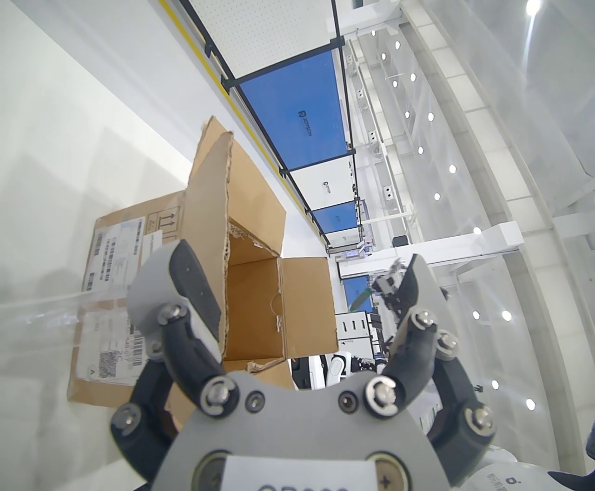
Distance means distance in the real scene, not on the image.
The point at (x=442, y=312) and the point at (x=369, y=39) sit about 979.7 cm from each other.
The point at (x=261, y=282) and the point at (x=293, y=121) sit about 254.1 cm from each other.
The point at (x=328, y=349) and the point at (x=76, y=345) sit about 43.9 cm from each other.
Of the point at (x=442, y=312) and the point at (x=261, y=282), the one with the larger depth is the point at (x=261, y=282).
